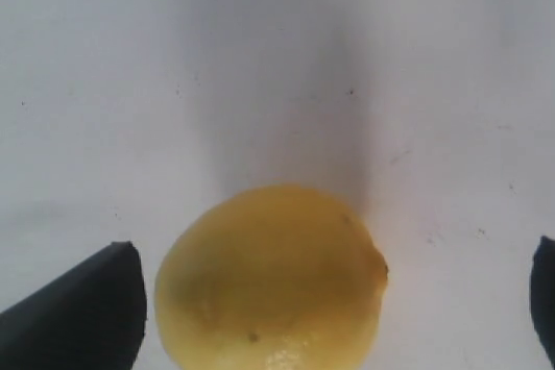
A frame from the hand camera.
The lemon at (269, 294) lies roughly 1.7 centimeters from the fingertips.
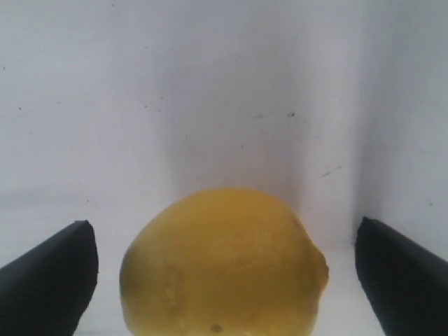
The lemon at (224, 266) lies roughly 3.1 centimeters from the fingertips.
